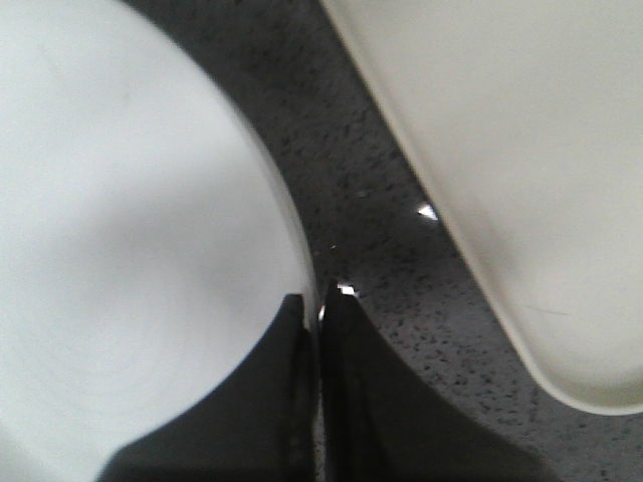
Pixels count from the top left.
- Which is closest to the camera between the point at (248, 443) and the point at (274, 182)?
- The point at (248, 443).
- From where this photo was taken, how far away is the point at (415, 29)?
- ~159 mm.
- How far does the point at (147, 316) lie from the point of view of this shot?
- ~159 mm.
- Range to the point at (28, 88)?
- ~150 mm.
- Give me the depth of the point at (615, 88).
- ~155 mm.
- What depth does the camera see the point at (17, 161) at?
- ~156 mm.
